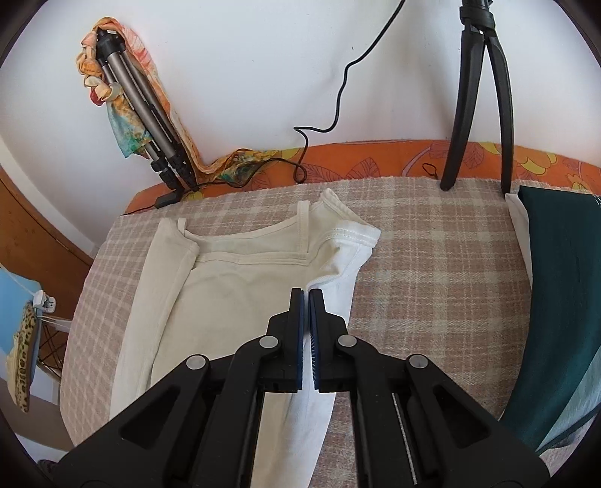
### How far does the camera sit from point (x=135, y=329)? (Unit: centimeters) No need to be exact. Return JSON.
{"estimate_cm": 20}

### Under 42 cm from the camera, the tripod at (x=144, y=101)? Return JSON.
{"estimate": true}

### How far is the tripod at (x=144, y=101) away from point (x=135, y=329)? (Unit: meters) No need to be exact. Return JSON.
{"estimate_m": 0.29}

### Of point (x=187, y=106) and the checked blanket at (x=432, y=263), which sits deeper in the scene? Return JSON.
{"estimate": "point (x=187, y=106)"}

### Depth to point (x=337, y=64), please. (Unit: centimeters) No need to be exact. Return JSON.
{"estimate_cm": 20}

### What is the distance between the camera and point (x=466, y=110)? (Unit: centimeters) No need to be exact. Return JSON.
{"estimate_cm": 14}

